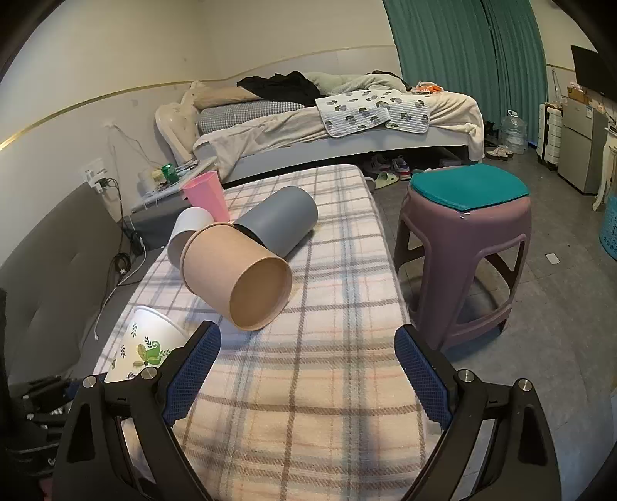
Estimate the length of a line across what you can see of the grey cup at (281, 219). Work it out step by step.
True size: about 6.7 cm
Endpoints: (263, 201), (302, 239)
Size in pixels = sqrt((302 - 263)^2 + (239 - 201)^2) = 54 px
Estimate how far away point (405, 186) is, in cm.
140.7
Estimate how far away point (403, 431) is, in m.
0.118
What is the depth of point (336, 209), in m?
0.357
